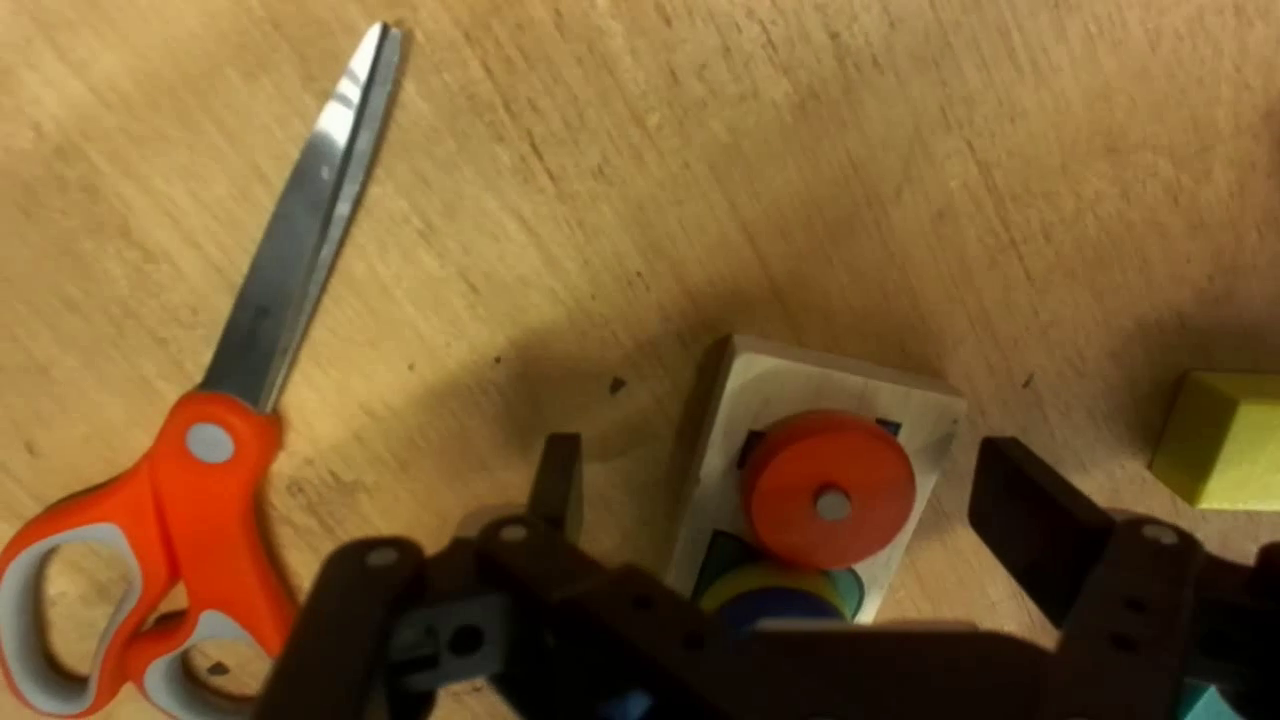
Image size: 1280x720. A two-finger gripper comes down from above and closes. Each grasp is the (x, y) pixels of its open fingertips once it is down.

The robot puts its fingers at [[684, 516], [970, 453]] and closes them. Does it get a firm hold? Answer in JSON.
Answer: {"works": true}

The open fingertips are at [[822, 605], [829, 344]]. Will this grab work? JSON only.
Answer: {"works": false, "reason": "blocked"}

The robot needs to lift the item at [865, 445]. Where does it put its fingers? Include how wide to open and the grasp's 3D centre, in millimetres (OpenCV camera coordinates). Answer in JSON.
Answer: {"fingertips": [[698, 461], [946, 504]], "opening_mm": 57, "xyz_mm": [40, 27, 164]}

